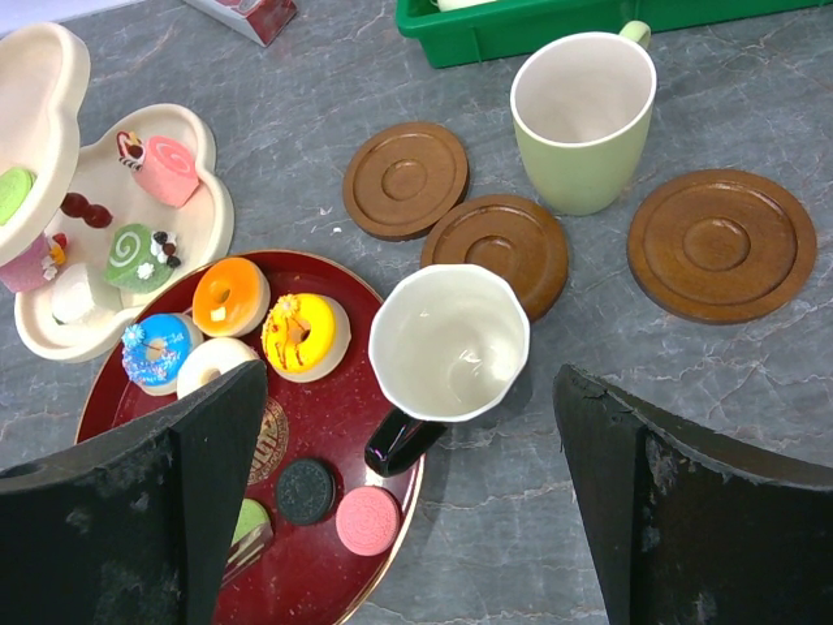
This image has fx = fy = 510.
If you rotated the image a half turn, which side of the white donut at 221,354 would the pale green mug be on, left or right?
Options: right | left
left
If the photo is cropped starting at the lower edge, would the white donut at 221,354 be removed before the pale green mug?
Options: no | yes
yes
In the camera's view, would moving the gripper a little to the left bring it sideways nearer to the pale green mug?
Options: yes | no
no
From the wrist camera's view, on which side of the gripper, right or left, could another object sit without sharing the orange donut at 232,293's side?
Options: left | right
right
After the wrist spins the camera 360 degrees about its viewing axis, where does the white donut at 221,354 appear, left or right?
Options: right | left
left
